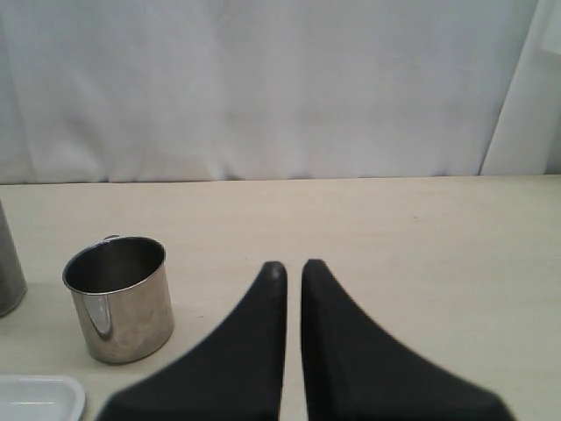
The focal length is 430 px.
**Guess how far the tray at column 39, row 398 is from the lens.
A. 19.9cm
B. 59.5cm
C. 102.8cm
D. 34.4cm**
D. 34.4cm

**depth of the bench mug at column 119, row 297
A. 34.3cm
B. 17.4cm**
A. 34.3cm

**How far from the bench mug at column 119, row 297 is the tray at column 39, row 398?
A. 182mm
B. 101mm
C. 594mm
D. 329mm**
B. 101mm

